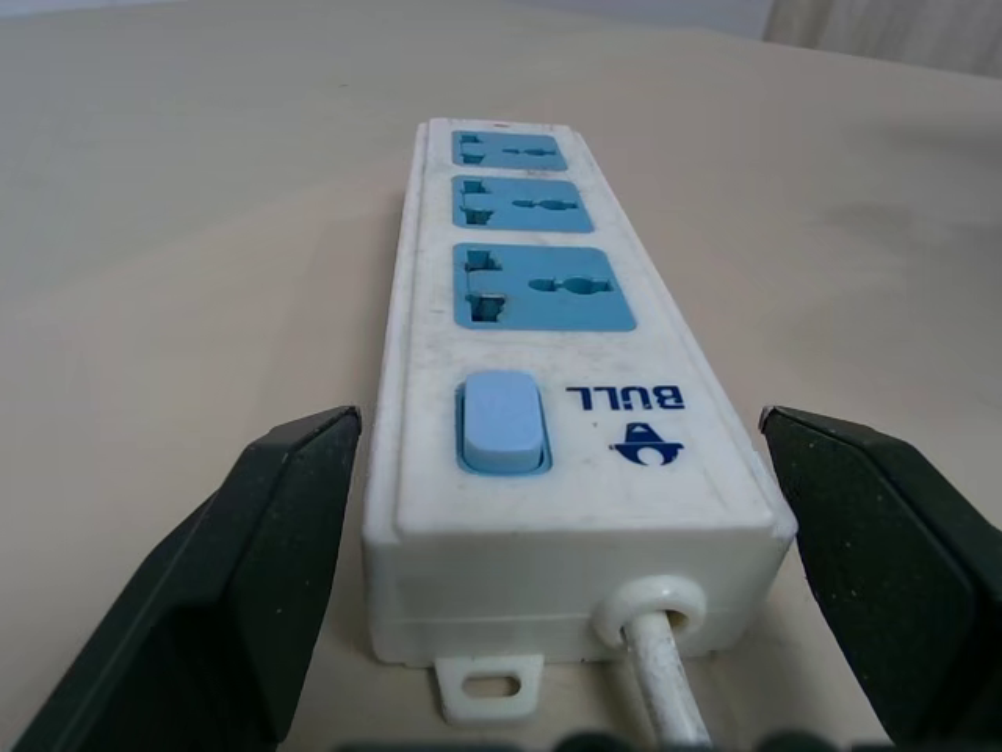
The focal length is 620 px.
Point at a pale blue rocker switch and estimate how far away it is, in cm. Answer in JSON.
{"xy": [504, 425], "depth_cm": 8.3}
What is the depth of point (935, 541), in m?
0.064
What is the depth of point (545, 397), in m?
0.093
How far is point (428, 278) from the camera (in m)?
0.123
